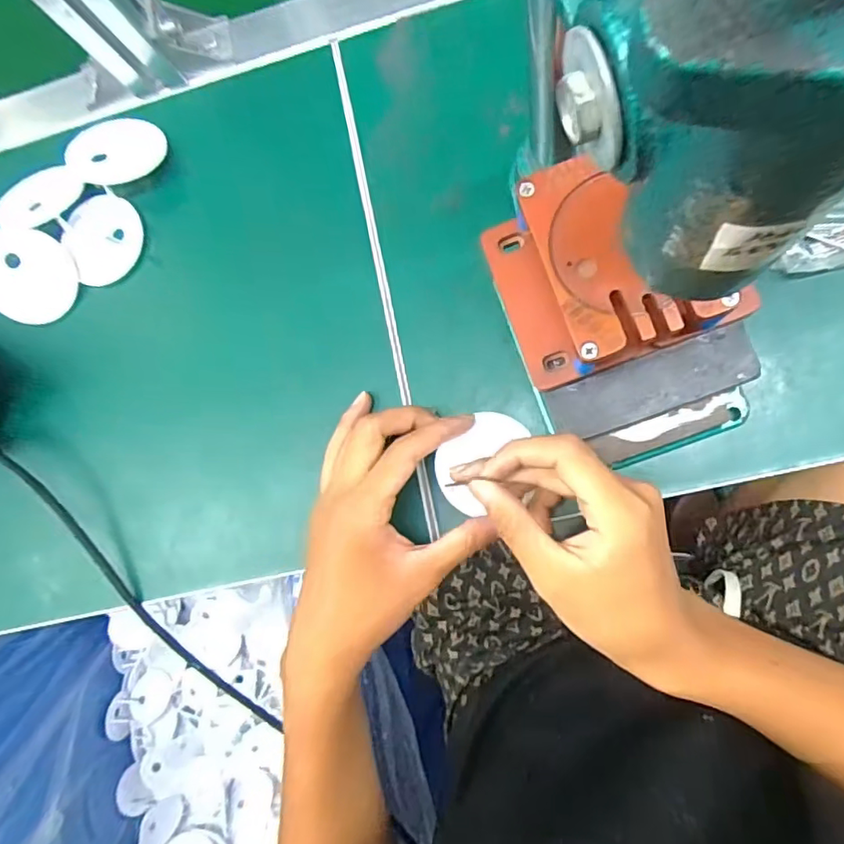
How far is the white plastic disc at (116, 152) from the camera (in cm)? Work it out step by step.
Endpoints: (66, 166), (166, 136)
Physical size ~ 7.1 cm
Size in pixels = sqrt((166 - 66)**2 + (166 - 136)**2) = 104 px
Focal length ~ 560 px
Depth = focal length * physical size / size in pixels = 560 * 7.1 / 104 = 38.2 cm
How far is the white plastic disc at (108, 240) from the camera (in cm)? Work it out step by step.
Endpoints: (103, 194), (103, 287)
Physical size ~ 6.4 cm
Size in pixels = 287 - 194 = 93 px
Depth = focal length * physical size / size in pixels = 560 * 6.4 / 93 = 38.5 cm
